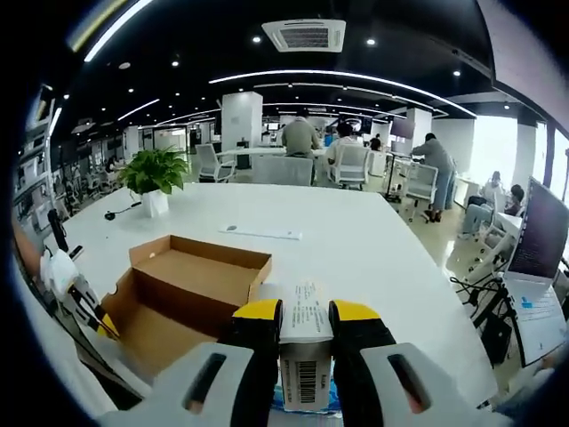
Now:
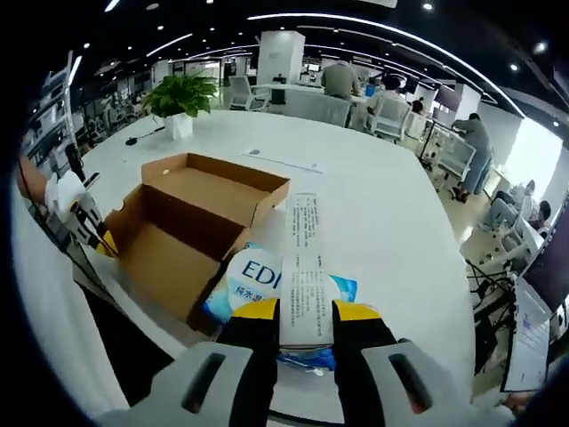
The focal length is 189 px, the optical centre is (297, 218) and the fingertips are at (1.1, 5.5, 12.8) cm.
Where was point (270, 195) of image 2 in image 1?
[258, 274]
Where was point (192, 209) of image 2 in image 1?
[188, 294]
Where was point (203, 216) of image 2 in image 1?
[199, 300]
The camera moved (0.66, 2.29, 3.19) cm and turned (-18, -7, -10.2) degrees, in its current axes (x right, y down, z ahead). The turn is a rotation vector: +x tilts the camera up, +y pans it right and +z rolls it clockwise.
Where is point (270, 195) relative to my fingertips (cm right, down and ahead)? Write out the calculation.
In image 1: (258, 274)
Lens distortion: too large to triangulate
Estimated depth ~ 29.1 cm
Right of the camera = (x - centre x) * depth / focal length = (270 - 297) * 29.1 / 189 = -4.2 cm
Down from the camera = (y - centre y) * depth / focal length = (195 - 218) * 29.1 / 189 = -3.5 cm
From the fingertips = (right, down, depth) - fingertips = (-4.2, -3.5, 29.1) - (1.1, 5.5, 12.8) = (-5.3, -9.0, 16.3) cm
If I closed now, would that point be between the fingertips? no
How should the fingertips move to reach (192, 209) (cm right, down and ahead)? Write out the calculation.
In image 1: (188, 294)
Lens distortion: too large to triangulate
Estimated depth ~ 27.8 cm
Right of the camera ~ -17.5 cm
Down from the camera ~ -1.4 cm
From the fingertips = (right, down, depth) - fingertips = (-17.5, -1.4, 27.8) - (1.1, 5.5, 12.8) = (-18.6, -6.9, 15.0) cm
If I closed now, would that point be between the fingertips? no
